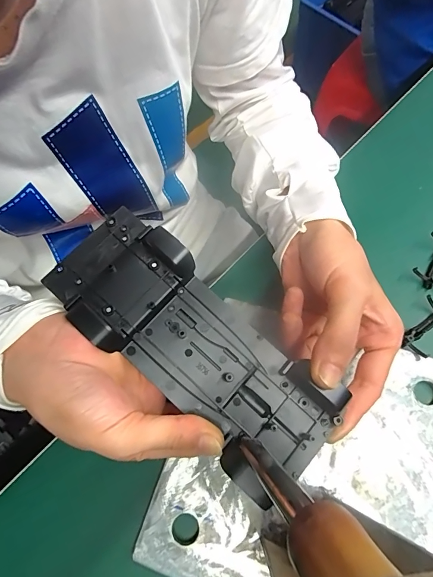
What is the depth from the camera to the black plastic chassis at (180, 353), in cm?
22.1
